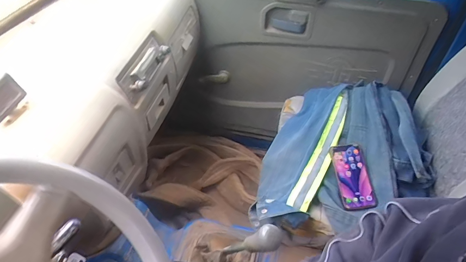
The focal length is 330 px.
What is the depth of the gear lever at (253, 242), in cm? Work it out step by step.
Edges: (226, 254), (275, 225)
Real size ≈ 11.1 cm
Size in pixels = sqrt((275 - 226)^2 + (254 - 225)^2) = 57 px
Distance = focal length * real size / size in pixels = 330 * 11.1 / 57 = 64.3 cm
